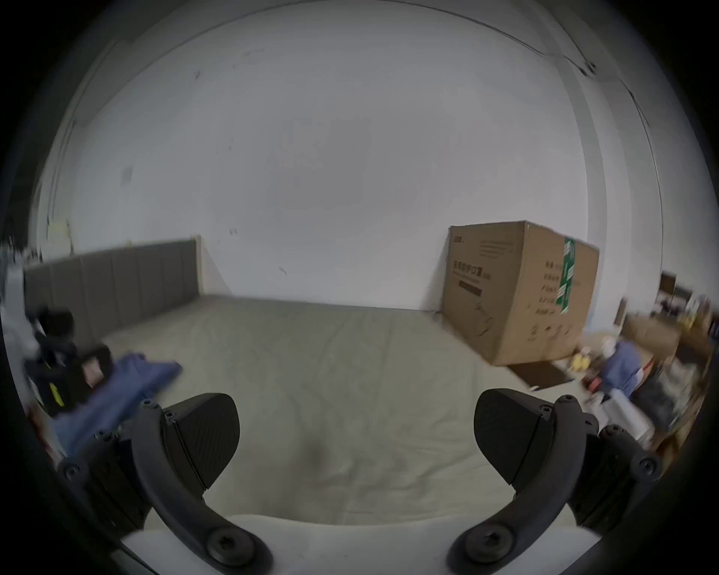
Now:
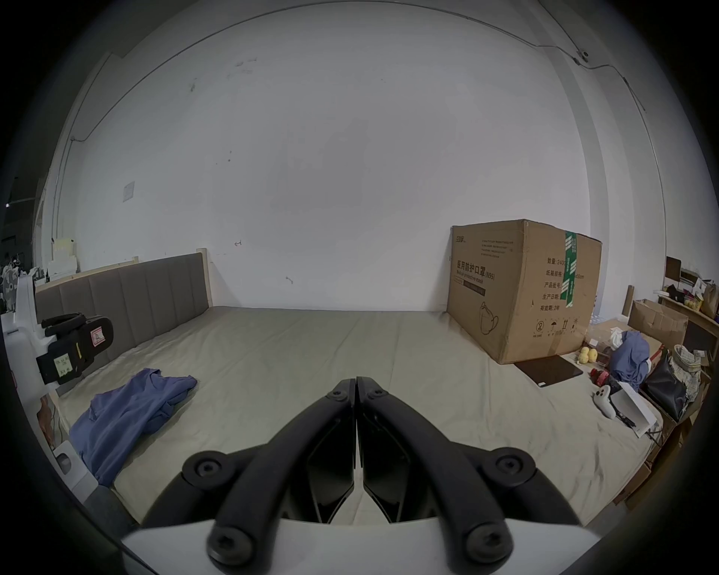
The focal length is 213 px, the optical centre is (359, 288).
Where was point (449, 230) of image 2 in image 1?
[447, 230]
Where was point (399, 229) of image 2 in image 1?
[397, 226]
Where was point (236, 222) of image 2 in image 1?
[232, 209]
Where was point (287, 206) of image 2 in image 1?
[285, 196]
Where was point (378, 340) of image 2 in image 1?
[370, 336]
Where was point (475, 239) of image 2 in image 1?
[472, 240]
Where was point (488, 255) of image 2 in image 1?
[486, 256]
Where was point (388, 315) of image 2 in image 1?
[381, 311]
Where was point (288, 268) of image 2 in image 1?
[282, 259]
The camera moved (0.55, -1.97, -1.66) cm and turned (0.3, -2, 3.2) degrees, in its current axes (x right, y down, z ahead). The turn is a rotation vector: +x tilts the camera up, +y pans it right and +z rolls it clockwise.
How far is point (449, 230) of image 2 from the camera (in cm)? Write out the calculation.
Match in image 1: (447, 230)
Lens distortion: small
Without the rotation = (447, 230) rotated by (-0.3, 2, -3.2) degrees = (452, 225)
Parallax in y = 225 - 230 = -5 px, too small to triangulate
Estimated depth ≈ 109.9 cm
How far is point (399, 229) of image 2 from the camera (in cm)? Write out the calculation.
Match in image 1: (397, 226)
Lens distortion: small
Without the rotation = (397, 226) rotated by (-0.3, 2, -3.2) degrees = (401, 225)
Parallax in y = 225 - 229 = -4 px, too small to triangulate
Estimated depth ≈ 110.9 cm
